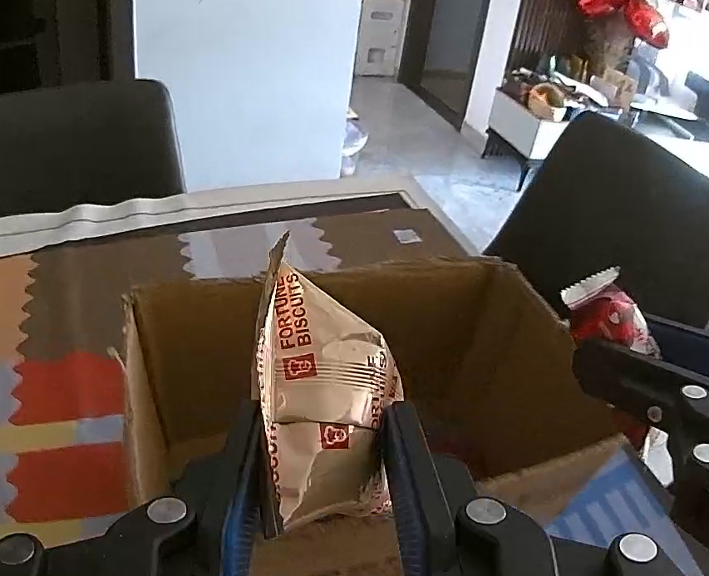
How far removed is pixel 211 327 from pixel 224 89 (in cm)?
117.0

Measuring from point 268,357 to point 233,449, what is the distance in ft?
0.077

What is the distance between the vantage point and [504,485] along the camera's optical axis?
0.198 meters

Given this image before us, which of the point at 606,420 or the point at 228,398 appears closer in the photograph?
the point at 606,420

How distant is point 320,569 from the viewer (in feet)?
0.670

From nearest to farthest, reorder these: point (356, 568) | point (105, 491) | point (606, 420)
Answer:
point (356, 568)
point (606, 420)
point (105, 491)

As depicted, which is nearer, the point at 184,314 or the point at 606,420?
the point at 606,420

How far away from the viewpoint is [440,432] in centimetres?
38.7

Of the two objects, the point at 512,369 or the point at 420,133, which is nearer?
the point at 512,369

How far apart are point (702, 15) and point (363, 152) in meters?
2.405

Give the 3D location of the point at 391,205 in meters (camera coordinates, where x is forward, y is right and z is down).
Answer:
(0.660, 0.048, -0.107)

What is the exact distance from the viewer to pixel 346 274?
295 millimetres

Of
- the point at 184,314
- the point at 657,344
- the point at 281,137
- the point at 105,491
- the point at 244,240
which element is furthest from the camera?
the point at 281,137

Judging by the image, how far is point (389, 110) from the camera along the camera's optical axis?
3085 mm

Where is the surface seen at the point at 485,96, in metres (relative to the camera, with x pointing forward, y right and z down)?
(2.588, 0.725, -1.036)

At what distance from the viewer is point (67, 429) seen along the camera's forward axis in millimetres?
344

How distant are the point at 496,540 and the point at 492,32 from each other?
2.817 meters

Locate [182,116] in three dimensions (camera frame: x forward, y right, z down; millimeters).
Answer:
(1285, -465, -469)

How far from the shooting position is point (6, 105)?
1.883ft

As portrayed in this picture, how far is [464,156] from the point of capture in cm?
267.5

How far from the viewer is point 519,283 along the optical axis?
31.4 cm

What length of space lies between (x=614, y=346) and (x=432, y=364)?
0.236m

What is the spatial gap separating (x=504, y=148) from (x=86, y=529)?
2.570 meters
